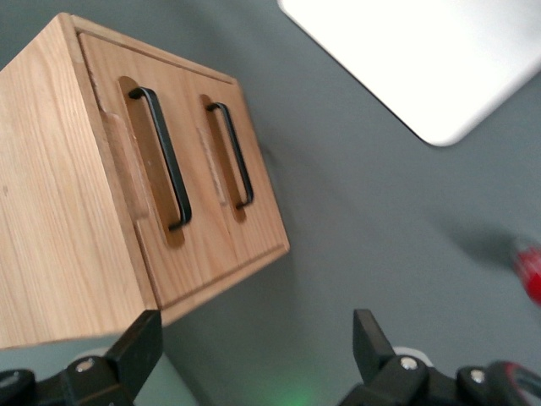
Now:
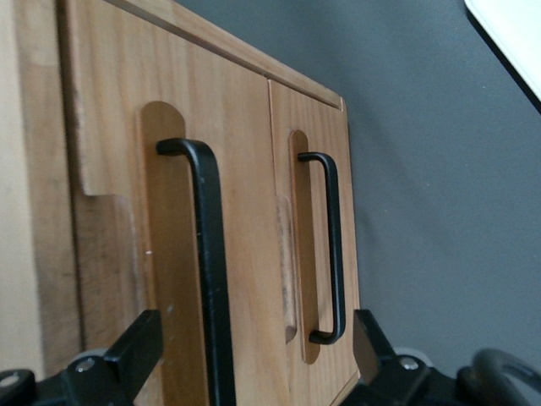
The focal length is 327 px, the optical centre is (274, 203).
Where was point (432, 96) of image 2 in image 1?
[285, 65]
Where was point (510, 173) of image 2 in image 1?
[334, 98]
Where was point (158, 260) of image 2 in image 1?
[139, 142]
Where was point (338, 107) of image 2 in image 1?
[232, 83]
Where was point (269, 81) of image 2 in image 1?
[180, 69]
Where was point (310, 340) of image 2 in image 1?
[237, 209]
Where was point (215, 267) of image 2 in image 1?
[164, 133]
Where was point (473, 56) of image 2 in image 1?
[299, 37]
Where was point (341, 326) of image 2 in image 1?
[250, 194]
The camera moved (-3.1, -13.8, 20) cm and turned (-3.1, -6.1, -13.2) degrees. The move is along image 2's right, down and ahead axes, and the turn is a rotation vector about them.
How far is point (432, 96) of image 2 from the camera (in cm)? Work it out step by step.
In image 1: (285, 65)
Lens distortion: small
Without the rotation = (285, 65) rotated by (3.1, 6.1, 13.2) degrees = (355, 52)
Parallax in x = 355 − 432 = -77 px
Pixels from centre = 355 − 274 = 81 px
Depth = (focal length × move right − pixels from centre × move ahead) / parallax = (327 × (-3.1) − 81 × 20) / (-77) = (-1013.7 − 1620) / (-77) = -2633.7 / (-77) = 34.2 cm
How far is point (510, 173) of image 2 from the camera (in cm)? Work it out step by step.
In image 1: (334, 98)
Lens distortion: small
Without the rotation = (334, 98) rotated by (3.1, 6.1, 13.2) degrees = (398, 96)
Parallax in x = 398 − 510 = -112 px
Pixels from centre = 398 − 274 = 124 px
Depth = (focal length × move right − pixels from centre × move ahead) / parallax = (327 × (-3.1) − 124 × 20) / (-112) = (-1013.7 − 2480) / (-112) = -3493.7 / (-112) = 31.2 cm
